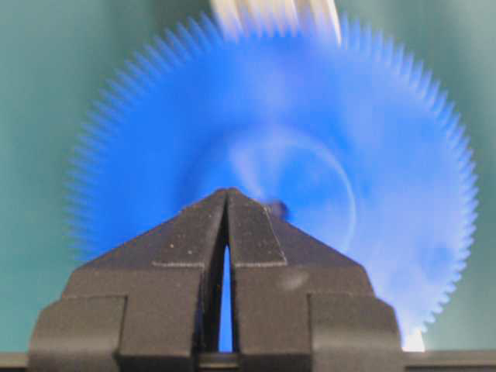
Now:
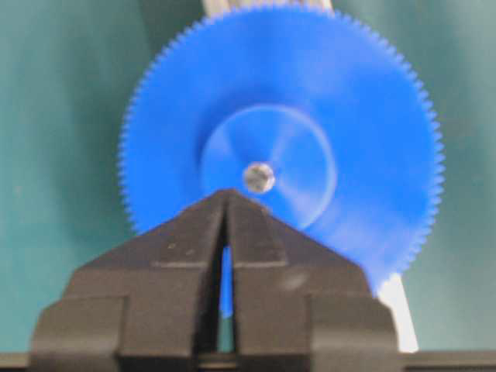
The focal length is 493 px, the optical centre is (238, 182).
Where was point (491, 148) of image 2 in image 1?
out of view
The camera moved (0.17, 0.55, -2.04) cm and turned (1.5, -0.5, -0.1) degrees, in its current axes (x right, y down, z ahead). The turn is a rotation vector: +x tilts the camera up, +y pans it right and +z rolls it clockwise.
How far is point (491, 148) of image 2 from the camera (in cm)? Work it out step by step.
Match in image 1: out of view, so can't triangulate
Depth ≈ 24.0 cm
